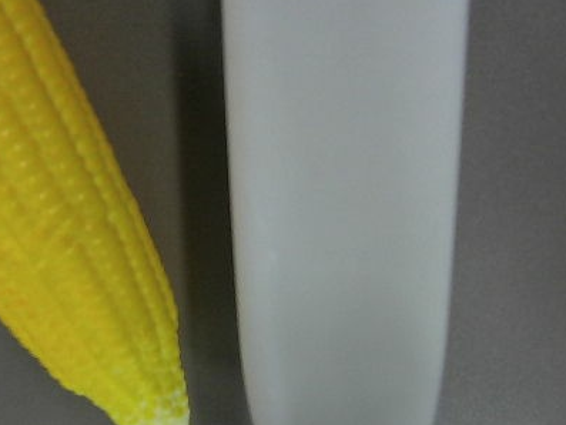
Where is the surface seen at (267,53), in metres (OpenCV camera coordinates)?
(-0.003, -0.029, 0.122)

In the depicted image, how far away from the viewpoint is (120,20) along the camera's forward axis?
0.567 ft

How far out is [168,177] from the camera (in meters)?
0.184

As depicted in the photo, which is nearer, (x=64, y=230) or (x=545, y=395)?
(x=64, y=230)

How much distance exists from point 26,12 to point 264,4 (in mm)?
61

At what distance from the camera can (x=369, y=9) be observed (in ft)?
0.389

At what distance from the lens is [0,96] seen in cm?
14.1

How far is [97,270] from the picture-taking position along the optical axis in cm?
15.6

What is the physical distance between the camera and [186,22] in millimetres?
173

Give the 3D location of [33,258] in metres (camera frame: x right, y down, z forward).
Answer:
(-0.057, 0.011, 0.149)

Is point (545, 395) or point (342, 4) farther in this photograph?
point (545, 395)

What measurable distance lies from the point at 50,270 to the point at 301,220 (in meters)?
0.063

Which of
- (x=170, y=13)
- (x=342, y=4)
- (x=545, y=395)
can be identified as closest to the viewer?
(x=342, y=4)

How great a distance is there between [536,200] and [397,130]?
3.14 inches

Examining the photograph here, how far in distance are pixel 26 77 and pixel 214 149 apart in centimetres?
5.4

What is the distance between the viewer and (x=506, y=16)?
0.565 feet

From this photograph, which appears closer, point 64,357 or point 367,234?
point 367,234

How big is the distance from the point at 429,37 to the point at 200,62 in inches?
2.85

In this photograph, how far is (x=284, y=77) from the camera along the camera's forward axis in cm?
12.3

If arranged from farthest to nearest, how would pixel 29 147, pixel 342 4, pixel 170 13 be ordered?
pixel 170 13 > pixel 29 147 > pixel 342 4

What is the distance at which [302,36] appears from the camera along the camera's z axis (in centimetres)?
12.0

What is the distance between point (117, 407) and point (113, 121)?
77 millimetres

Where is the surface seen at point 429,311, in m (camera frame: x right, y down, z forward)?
(0.030, 0.020, 0.134)
